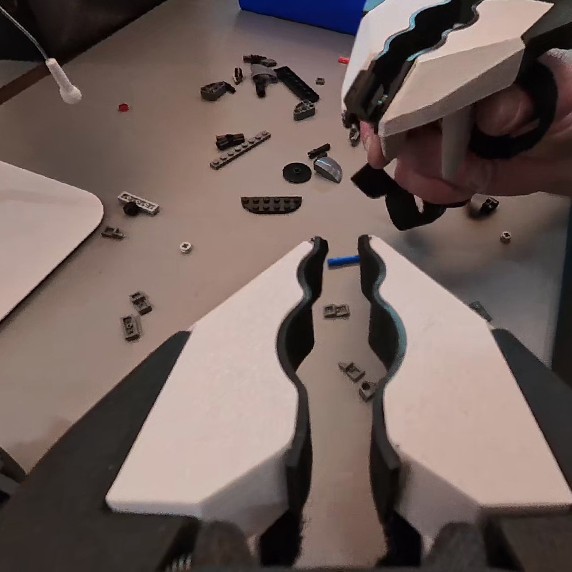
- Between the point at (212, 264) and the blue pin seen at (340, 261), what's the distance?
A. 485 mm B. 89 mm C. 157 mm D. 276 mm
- B.
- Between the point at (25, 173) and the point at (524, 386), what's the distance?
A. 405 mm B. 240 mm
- A.
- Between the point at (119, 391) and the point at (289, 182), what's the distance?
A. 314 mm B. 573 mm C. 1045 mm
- A.
